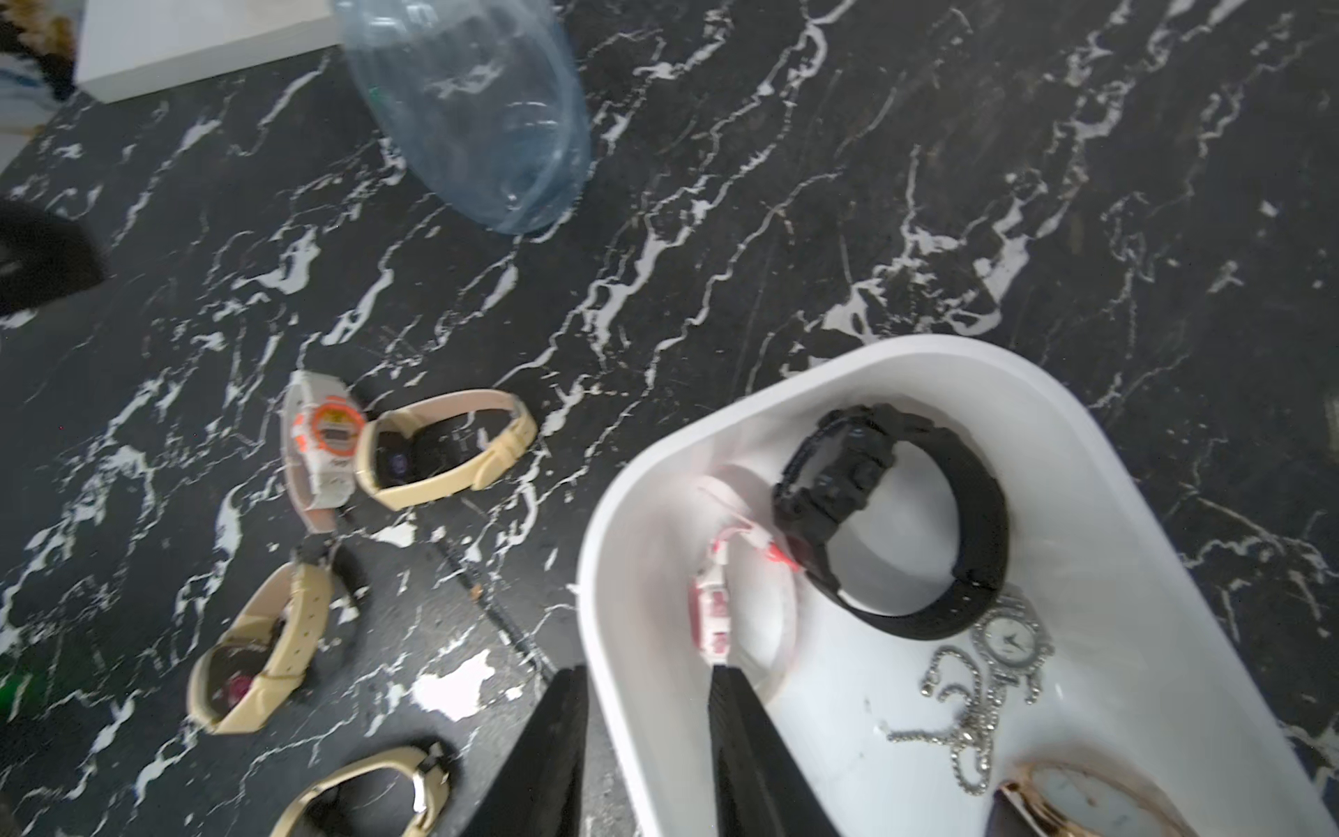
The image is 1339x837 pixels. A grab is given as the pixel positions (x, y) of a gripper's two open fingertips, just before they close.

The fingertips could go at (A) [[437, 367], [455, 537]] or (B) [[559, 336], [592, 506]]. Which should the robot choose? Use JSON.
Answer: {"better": "A", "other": "misses"}

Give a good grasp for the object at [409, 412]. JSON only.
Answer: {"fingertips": [[457, 372], [473, 520]]}

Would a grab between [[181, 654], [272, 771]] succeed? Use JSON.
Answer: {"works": false, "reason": "slips"}

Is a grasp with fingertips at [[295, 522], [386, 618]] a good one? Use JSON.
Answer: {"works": false, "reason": "slips"}

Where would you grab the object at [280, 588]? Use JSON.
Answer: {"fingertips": [[248, 587], [340, 685]]}

